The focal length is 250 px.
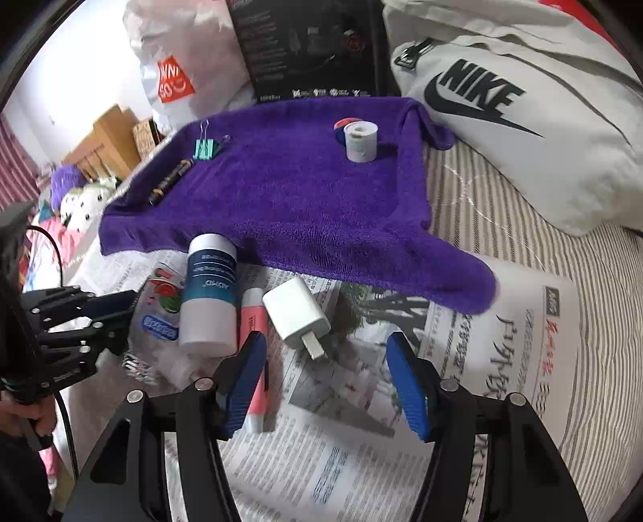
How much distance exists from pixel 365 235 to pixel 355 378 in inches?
3.01

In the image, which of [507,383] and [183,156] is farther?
[183,156]

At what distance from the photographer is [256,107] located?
26.3 cm

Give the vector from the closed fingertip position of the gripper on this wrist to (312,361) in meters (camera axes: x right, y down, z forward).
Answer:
(-0.009, 0.014, 0.005)

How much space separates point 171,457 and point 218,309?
0.108m

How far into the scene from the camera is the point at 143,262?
202 mm

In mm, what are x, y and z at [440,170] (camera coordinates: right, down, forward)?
(107, -98, 202)

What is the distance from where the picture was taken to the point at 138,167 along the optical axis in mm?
351

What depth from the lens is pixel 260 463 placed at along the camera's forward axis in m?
0.103

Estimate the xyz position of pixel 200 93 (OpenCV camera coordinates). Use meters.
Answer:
(-0.205, -0.292, 0.283)

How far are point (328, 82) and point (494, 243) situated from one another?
31.7 cm

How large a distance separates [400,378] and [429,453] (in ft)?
0.192

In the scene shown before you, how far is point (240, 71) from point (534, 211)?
18.03 inches

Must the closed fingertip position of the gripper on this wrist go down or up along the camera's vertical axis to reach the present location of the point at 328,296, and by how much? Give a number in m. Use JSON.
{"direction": "up", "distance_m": 0.022}

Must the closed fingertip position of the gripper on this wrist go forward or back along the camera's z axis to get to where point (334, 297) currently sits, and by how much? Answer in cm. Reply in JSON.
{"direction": "forward", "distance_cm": 2.2}

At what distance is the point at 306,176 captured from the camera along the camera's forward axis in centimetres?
21.1

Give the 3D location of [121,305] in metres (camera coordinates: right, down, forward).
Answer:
(-0.173, 0.027, 0.155)

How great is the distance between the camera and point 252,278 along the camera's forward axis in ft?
0.552

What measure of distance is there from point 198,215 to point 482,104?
11.38 inches

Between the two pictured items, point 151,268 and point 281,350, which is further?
point 151,268

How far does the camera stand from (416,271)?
0.127 meters

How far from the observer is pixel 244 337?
0.136 meters

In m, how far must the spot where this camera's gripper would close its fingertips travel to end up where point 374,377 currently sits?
0.032

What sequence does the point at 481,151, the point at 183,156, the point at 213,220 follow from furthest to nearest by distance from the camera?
the point at 183,156, the point at 481,151, the point at 213,220

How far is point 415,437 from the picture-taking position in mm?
102

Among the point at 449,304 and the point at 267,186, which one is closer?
the point at 449,304

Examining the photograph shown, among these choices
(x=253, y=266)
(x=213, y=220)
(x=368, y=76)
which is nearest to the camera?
(x=213, y=220)
